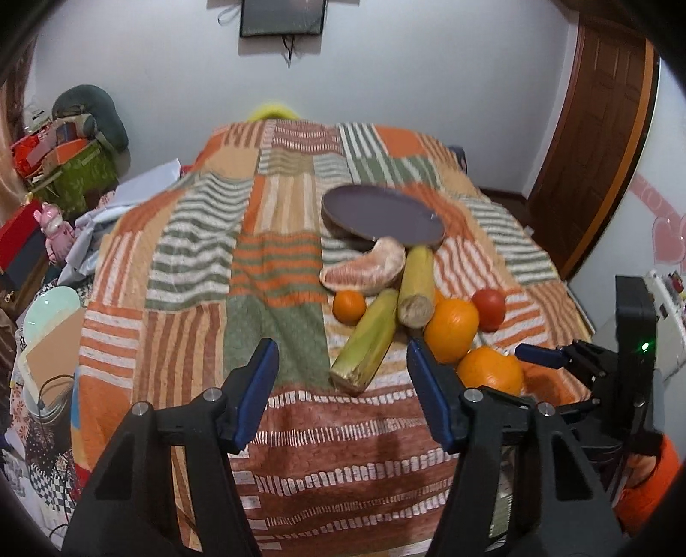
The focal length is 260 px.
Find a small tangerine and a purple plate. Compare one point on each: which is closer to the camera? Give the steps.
Small tangerine: at (350, 306), depth ≈ 26.2 cm
Purple plate: at (382, 212), depth ≈ 42.0 cm
Depths: 26.2 < 42.0
Answer: small tangerine
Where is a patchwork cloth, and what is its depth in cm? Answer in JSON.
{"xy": [193, 266], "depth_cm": 28.7}
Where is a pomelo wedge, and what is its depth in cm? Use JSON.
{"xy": [365, 268], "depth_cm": 29.6}
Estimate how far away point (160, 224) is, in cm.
29.7
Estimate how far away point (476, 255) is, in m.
0.390
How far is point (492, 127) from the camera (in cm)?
143.9
